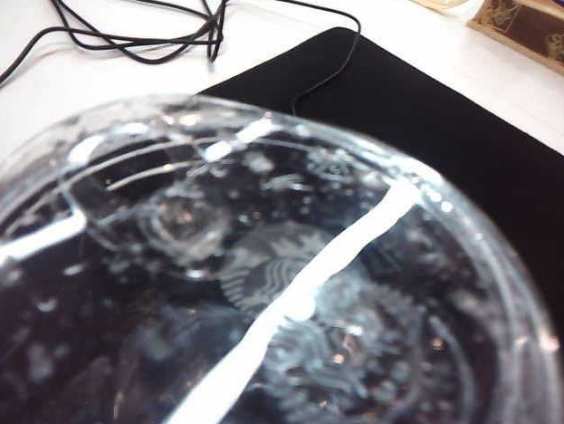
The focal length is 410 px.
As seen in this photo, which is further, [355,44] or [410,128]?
[355,44]

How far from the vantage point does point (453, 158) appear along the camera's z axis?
274mm

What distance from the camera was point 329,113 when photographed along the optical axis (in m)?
0.276

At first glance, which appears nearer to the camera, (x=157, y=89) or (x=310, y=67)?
(x=157, y=89)

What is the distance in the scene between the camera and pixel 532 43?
400 millimetres

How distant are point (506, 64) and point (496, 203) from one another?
20.7cm

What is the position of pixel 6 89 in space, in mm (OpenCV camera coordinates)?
(-156, -69, 235)

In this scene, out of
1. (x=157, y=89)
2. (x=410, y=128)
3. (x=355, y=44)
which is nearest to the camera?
(x=157, y=89)

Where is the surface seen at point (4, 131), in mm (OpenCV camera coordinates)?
(-143, -41, 216)

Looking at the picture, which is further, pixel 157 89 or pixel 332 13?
pixel 332 13

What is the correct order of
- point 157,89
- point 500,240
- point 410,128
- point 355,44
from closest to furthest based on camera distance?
point 500,240
point 157,89
point 410,128
point 355,44

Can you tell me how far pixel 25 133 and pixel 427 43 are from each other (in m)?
0.338

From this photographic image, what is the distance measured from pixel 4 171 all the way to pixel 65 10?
159 mm

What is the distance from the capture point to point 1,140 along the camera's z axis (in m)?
0.212

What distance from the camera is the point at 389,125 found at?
281mm

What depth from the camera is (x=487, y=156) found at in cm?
28.3

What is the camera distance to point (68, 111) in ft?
0.767

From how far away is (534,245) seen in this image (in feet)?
0.781

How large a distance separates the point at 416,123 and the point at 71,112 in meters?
0.221

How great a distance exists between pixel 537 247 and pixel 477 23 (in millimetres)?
288

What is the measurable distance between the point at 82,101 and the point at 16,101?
33 millimetres

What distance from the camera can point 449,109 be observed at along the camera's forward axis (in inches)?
12.26

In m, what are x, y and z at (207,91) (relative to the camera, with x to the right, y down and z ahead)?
(-0.048, -0.077, 0.265)
